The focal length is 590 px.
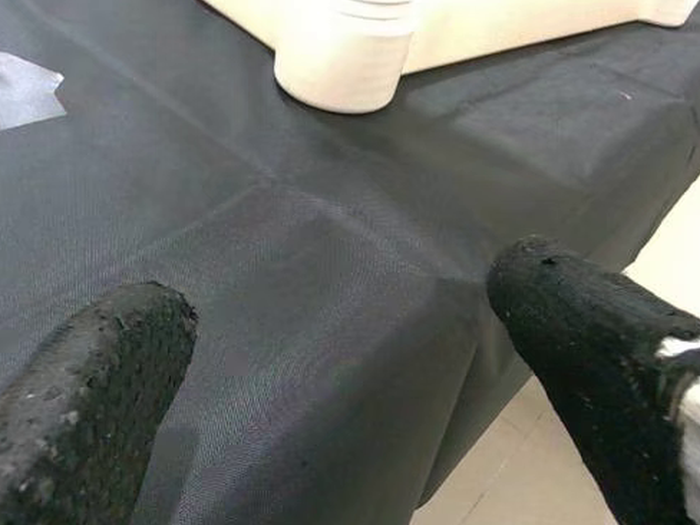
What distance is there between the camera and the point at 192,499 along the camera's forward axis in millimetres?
123

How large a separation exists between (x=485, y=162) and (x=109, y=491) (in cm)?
20.7

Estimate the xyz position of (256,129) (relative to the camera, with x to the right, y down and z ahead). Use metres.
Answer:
(-0.038, -0.053, 0.228)

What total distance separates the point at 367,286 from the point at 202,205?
61 millimetres

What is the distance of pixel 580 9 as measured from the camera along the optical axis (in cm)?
36.3

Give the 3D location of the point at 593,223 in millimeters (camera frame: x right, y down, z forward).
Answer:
(104, -17, 253)

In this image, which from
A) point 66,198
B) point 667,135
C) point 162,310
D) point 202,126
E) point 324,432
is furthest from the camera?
point 667,135

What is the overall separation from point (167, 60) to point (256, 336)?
6.15 inches

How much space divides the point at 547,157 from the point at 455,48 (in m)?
0.08

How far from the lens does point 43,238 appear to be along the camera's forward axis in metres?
0.16

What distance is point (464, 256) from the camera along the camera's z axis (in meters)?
0.20

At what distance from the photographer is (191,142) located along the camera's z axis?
0.697 feet

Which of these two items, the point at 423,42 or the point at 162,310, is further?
the point at 423,42

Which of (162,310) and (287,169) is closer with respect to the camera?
(162,310)

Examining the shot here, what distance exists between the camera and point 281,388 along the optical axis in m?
0.15

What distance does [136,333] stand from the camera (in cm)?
8.1

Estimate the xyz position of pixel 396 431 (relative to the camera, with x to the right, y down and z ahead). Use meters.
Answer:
(0.012, 0.046, 0.161)

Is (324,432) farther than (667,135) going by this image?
No

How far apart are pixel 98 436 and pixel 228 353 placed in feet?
0.27

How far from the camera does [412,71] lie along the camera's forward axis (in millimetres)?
281

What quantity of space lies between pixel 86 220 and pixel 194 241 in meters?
0.03

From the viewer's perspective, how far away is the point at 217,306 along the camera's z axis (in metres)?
0.16

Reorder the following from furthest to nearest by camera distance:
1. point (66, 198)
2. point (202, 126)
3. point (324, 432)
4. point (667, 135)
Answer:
point (667, 135), point (202, 126), point (66, 198), point (324, 432)
